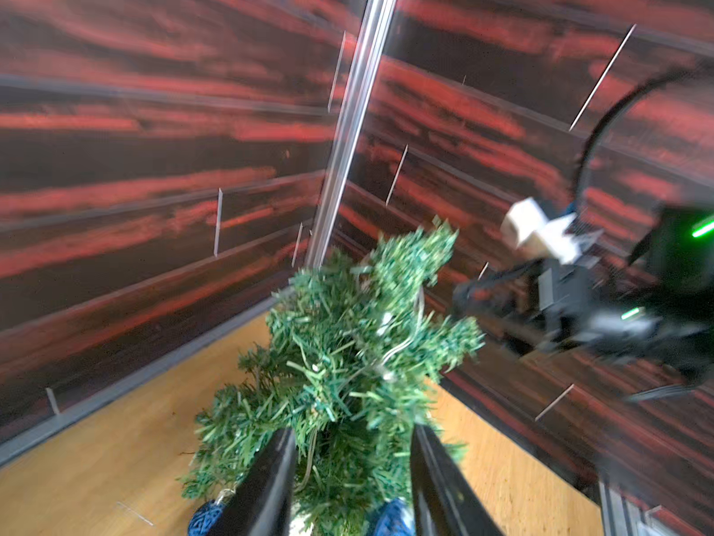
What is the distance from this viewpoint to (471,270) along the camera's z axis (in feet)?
1.886

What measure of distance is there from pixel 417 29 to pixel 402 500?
1.999 ft

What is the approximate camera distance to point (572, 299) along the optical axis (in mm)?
228

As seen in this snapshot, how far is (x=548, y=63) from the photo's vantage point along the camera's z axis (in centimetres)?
43.3

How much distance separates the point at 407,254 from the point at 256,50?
1.116ft

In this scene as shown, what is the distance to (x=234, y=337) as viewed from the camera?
56.4cm

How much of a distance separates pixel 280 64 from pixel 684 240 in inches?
18.34

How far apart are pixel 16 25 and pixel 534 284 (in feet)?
1.360

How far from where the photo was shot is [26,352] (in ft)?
1.026

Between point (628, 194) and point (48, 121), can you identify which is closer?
point (48, 121)

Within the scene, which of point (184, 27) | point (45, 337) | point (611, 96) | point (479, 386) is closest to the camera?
point (184, 27)

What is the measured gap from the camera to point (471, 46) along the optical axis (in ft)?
1.552

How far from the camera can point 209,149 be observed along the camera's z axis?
384 mm

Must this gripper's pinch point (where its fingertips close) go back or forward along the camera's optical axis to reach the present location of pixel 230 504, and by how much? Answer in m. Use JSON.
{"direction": "back", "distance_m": 0.033}

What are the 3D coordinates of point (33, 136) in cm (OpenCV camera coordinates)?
(-26.1, -9.9, 23.5)

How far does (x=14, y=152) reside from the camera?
23.1 cm

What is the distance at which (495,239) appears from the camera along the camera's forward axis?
1.763 ft

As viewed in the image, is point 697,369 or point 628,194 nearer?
point 697,369

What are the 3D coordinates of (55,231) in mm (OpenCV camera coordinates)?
(-290, -33, 280)

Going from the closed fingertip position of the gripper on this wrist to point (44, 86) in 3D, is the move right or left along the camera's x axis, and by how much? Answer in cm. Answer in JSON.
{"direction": "left", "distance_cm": 24.0}

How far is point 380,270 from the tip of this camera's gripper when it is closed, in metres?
0.112

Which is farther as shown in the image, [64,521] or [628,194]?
[628,194]

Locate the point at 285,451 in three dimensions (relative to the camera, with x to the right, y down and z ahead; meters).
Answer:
(-0.019, 0.047, 0.080)

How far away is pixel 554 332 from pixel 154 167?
41.6 centimetres

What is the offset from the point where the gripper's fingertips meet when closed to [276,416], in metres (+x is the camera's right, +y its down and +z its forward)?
(-0.047, 0.034, 0.087)

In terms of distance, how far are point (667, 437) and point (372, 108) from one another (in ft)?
2.379

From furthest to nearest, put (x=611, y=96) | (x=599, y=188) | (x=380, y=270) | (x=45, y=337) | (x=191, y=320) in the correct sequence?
(x=191, y=320) > (x=599, y=188) > (x=611, y=96) > (x=45, y=337) > (x=380, y=270)
